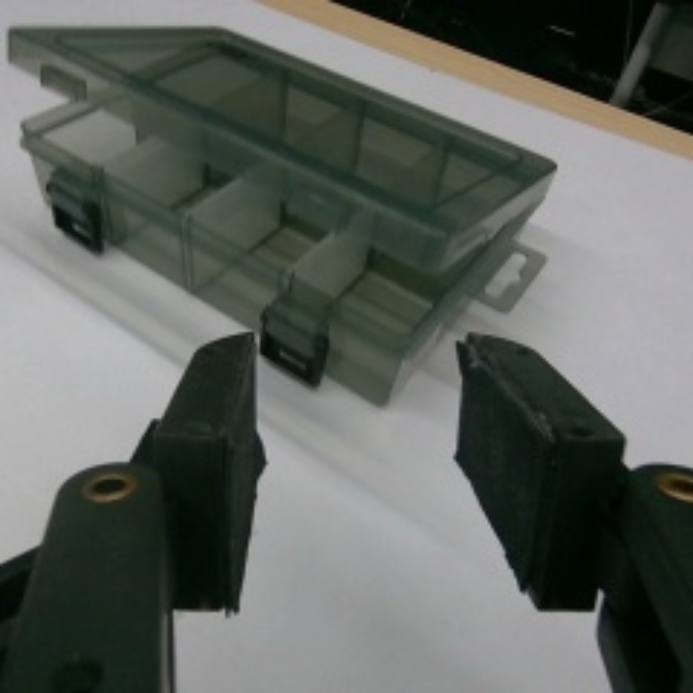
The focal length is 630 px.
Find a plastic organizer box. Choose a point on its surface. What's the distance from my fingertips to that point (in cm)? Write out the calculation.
Where the fingertips would meet: pixel (357, 381), depth ≈ 11.2 cm
Plastic organizer box: pixel (356, 350), depth ≈ 22.1 cm
Ahead = object depth - fingertip depth = 22.1 - 11.2 = 10.9 cm
Right of the fingertips ≈ 0.8 cm
Down from the fingertips ≈ -0.5 cm
Straight-line distance = sqrt(ahead^2 + right^2 + down^2) = sqrt(10.9^2 + 0.8^2 + (-0.5)^2) = 10.9 cm
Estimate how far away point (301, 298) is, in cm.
21.7
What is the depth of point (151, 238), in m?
0.259
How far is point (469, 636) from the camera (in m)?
0.183
